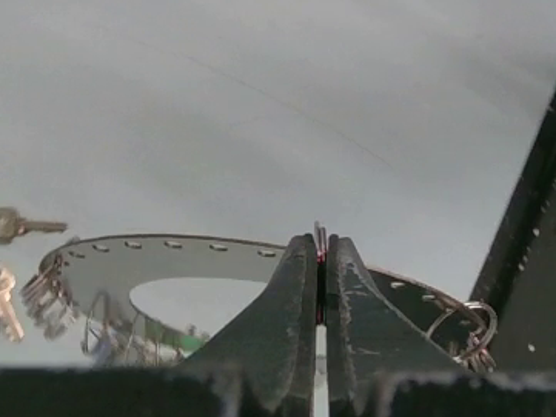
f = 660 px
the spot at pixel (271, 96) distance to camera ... 51.9cm
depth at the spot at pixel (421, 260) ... 50.3cm
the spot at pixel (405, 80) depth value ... 53.8cm
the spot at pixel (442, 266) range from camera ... 50.5cm
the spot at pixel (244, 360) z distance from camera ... 8.1cm
